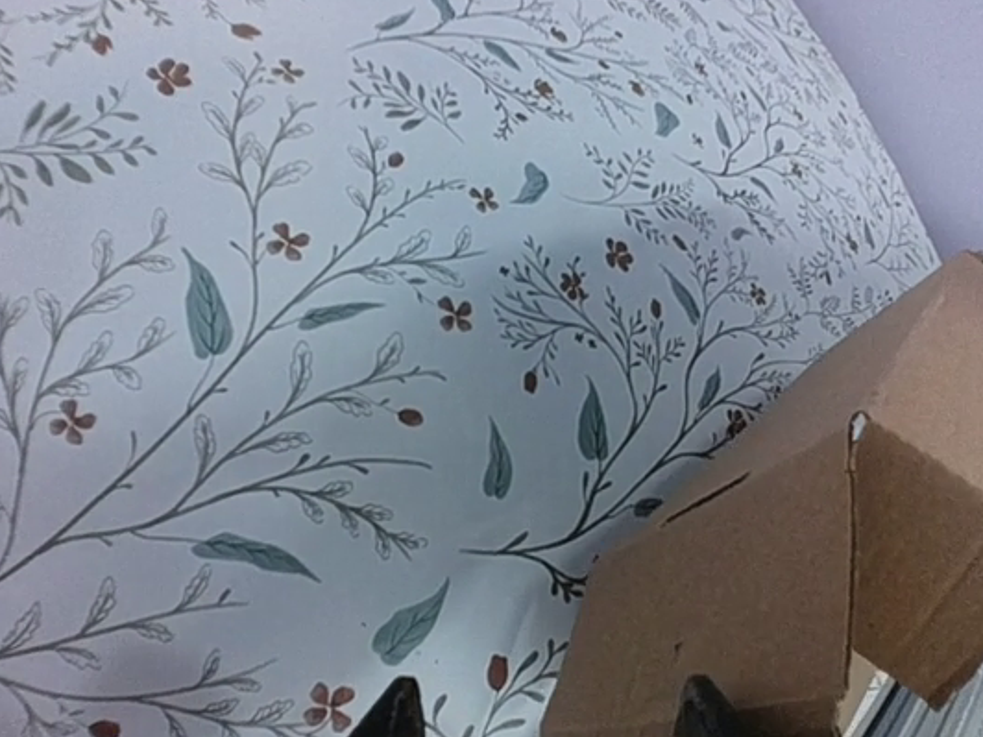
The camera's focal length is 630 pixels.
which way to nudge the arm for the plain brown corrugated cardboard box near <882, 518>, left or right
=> right
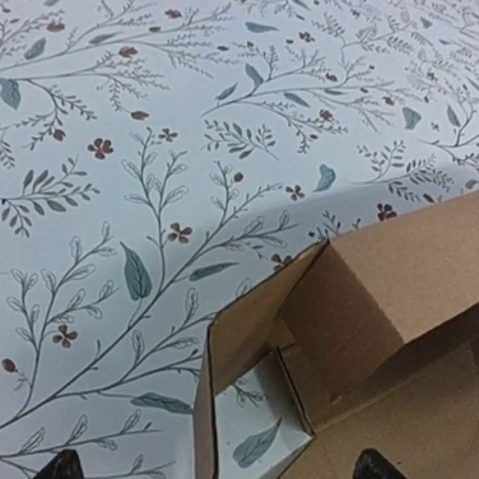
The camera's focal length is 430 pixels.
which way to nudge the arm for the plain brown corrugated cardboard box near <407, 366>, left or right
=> right
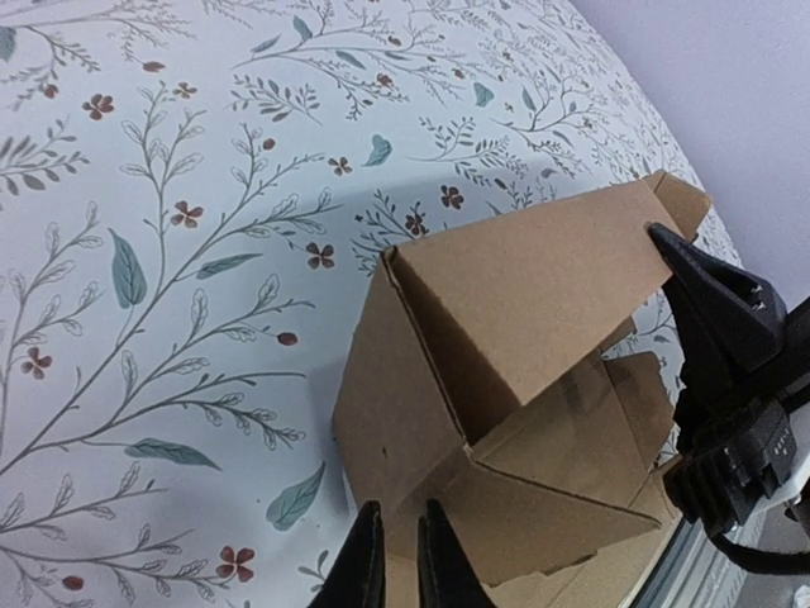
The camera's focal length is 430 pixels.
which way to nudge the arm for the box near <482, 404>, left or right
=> right
